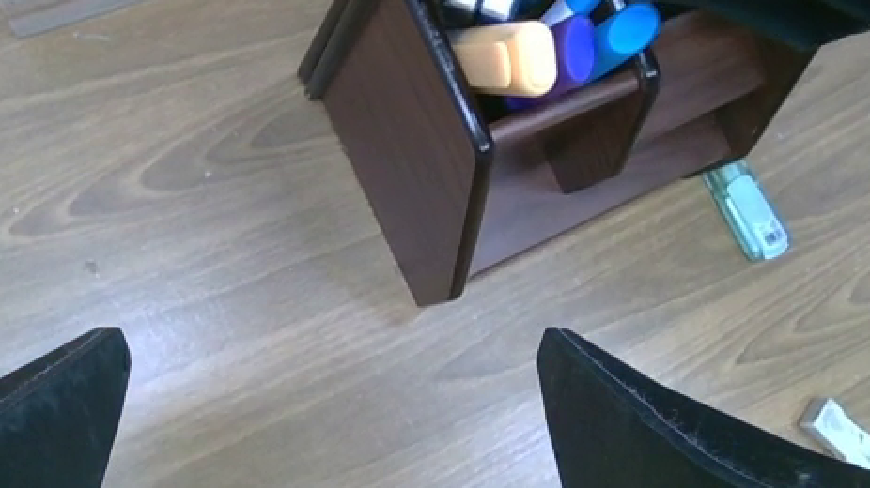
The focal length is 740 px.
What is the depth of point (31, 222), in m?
0.343
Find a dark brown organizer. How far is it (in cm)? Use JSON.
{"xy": [466, 183], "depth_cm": 26.9}
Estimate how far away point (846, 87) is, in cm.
46.4
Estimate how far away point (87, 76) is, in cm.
36.1
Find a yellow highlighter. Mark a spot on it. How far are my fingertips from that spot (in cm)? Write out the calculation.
Where the fingertips would meet: at (330, 345), depth ≈ 14.9 cm
Yellow highlighter: at (510, 57), depth ≈ 23.2 cm
Forward = object depth - fingertip depth = 23.2 - 14.9 = 8.3 cm
Right of the fingertips ≈ 5.3 cm
Down from the fingertips ≈ -8.1 cm
Total distance = √(forward² + right² + down²) = √(8.3² + 5.3² + (-8.1)²) = 12.8 cm
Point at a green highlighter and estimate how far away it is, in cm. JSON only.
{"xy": [763, 239], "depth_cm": 41.4}
